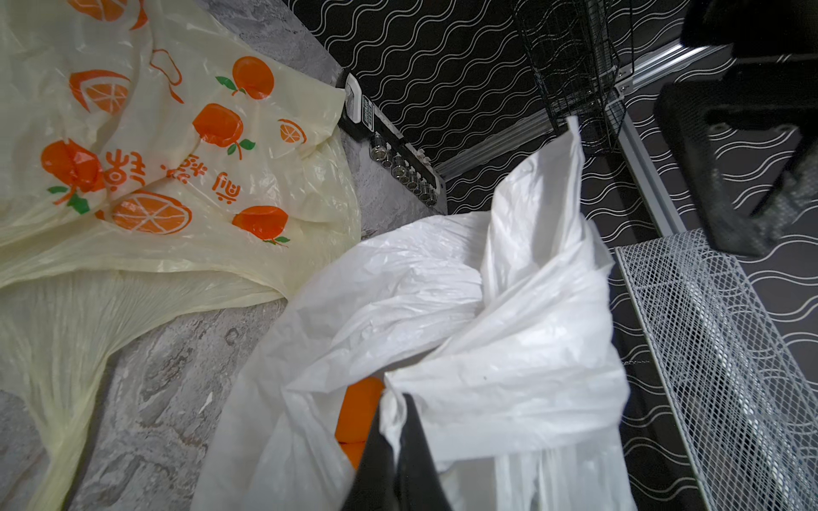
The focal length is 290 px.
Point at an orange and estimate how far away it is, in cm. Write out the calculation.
Pixel: (154, 213)
Edge pixels: (149, 232), (154, 193)
Span in pixels = sqrt((154 - 149)^2 + (232 - 193)^2) = 39 px
True span: about 3.2 cm
Depth = focal length * true span / span in pixels = 290 * 3.2 / 39 = 23.8 cm
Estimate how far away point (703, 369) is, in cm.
32.1
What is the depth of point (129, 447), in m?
0.193
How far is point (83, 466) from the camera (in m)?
0.175
